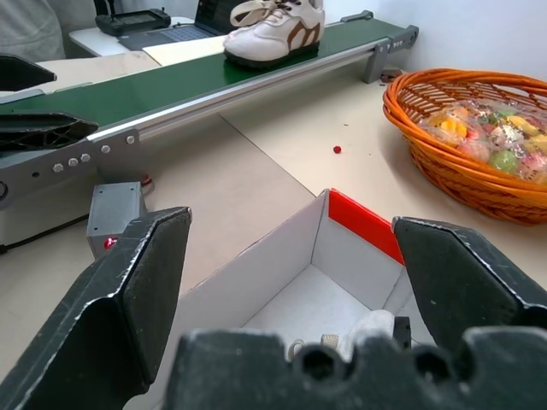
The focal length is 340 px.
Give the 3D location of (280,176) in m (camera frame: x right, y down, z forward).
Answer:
(0.011, -0.029, 0.374)

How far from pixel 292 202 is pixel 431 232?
0.262 meters

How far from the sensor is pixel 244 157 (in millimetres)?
393

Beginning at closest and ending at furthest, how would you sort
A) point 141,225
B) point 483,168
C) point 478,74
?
point 141,225
point 483,168
point 478,74

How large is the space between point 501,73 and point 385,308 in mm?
410

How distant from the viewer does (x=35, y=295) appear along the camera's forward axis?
24.2 centimetres

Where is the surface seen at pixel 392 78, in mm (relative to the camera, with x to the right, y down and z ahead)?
(214, -220, 595)

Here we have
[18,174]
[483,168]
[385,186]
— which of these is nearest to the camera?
[18,174]

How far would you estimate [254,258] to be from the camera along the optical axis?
0.195 metres

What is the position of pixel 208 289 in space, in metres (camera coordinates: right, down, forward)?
(-0.032, 0.045, 0.174)

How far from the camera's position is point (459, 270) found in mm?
73

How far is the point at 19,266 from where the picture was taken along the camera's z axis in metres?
0.257

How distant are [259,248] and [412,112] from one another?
0.354 metres

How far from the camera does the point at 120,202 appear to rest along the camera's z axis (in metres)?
0.266

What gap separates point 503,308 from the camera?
0.061 m

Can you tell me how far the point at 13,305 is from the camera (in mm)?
234

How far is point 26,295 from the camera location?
24.1cm

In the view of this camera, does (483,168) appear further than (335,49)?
No

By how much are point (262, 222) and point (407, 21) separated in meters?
0.517

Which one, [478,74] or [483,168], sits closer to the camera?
[483,168]

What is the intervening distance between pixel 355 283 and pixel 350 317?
25mm

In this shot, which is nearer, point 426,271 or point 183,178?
point 426,271

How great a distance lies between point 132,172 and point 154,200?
33 millimetres
